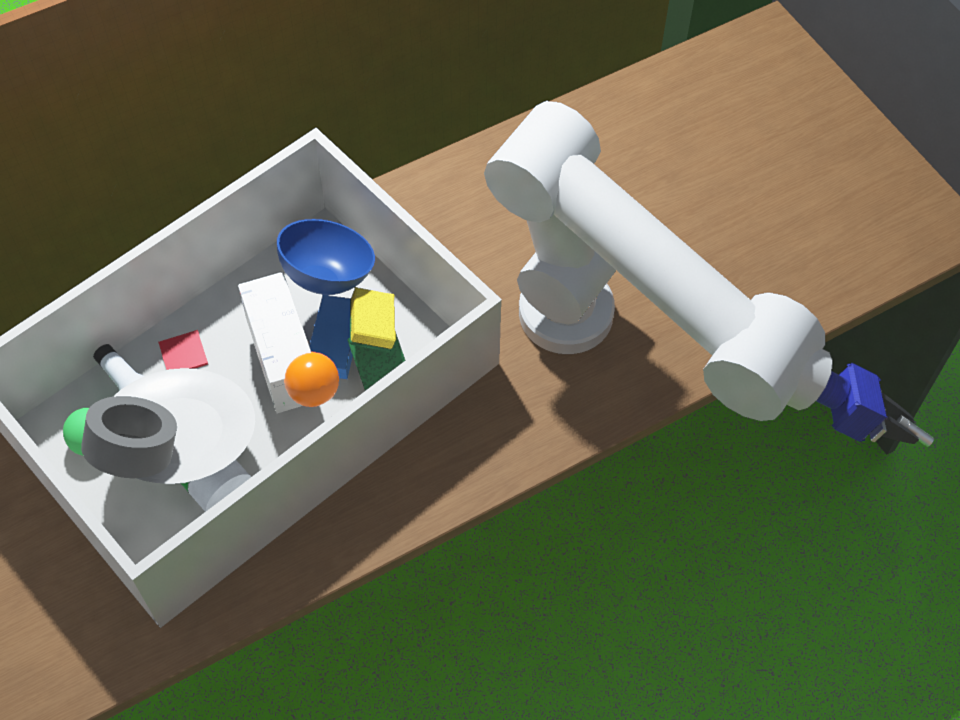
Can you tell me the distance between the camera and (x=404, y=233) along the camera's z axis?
6.394 ft

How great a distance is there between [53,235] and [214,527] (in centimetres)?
86.9

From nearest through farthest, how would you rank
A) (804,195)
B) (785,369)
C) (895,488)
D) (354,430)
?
(785,369)
(354,430)
(804,195)
(895,488)

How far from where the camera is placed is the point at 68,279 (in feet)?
8.094

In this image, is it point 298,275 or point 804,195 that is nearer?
point 298,275

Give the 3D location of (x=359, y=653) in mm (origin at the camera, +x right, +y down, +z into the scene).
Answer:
(-220, 536, 2517)

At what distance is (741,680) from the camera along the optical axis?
8.183ft

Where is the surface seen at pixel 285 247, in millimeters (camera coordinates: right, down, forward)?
(-274, -159, 1942)

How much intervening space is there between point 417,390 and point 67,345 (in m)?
0.496

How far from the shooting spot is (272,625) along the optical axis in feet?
5.923

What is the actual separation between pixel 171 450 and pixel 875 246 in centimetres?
109.8

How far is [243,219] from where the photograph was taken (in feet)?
6.593

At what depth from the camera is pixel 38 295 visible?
2.459 metres

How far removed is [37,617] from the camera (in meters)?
1.805

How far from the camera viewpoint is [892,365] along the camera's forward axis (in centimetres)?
256.0

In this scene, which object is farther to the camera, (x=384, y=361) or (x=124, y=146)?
(x=124, y=146)

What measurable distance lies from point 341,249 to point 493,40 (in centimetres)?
75.8
